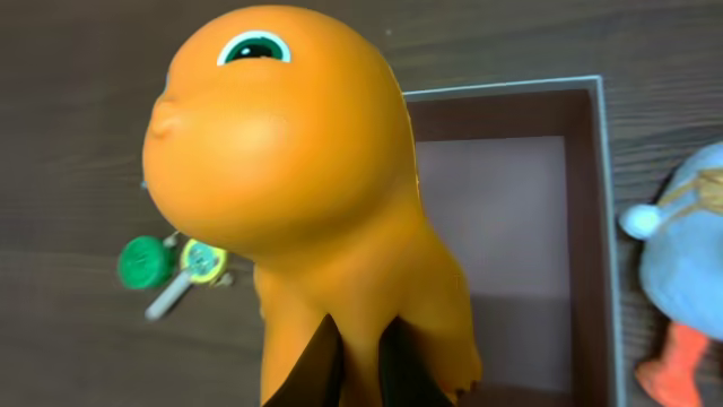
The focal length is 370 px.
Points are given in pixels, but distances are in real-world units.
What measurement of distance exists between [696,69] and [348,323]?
0.34m

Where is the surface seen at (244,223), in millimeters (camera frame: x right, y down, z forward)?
(-21, 4, 68)

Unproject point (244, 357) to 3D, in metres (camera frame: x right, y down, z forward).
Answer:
(-0.105, 0.144, 0.337)

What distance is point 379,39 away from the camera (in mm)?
359

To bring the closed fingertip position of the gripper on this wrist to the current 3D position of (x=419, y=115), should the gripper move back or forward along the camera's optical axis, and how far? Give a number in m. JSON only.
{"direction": "forward", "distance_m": 0.174}

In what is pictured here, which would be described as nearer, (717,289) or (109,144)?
(717,289)

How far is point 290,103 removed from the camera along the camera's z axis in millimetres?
66

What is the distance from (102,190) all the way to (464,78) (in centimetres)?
42.9

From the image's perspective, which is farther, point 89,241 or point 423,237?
point 89,241

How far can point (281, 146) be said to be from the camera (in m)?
0.07

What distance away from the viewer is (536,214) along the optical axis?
11.14 inches

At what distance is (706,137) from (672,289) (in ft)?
0.43

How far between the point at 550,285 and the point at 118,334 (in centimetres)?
42.4

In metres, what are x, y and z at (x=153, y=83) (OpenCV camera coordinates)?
(-0.252, -0.146, 0.447)

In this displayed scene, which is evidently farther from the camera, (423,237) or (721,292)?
(721,292)

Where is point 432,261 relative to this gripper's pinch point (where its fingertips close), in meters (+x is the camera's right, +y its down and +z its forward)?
(0.019, -0.019, 0.000)

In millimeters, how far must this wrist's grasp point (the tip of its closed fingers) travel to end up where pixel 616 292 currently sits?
159

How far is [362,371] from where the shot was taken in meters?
0.08

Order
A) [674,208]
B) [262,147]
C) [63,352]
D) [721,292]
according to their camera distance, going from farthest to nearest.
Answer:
[63,352], [674,208], [721,292], [262,147]

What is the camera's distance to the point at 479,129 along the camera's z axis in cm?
28.7

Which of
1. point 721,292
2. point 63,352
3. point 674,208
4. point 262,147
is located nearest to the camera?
point 262,147

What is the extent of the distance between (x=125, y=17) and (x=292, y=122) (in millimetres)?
570

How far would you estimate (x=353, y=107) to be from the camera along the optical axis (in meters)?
0.07

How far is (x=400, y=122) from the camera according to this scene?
0.08 metres

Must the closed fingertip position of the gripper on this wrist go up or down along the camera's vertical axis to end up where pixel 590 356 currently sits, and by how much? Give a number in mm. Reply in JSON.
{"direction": "down", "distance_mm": 57}

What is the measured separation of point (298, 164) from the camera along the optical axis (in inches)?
2.59

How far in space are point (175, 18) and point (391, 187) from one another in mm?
499
